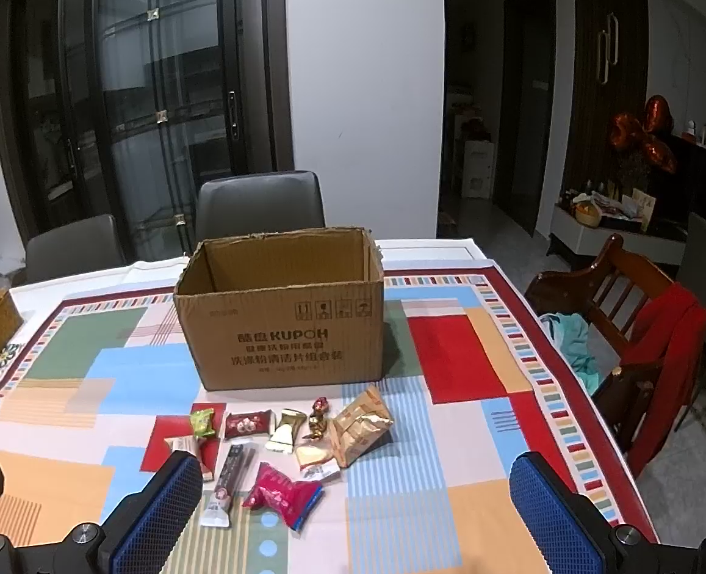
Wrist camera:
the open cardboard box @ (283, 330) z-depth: 15.9 inches
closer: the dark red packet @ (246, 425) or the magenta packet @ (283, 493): the magenta packet
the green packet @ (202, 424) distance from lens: 15.2 inches
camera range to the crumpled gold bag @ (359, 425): 14.0 inches
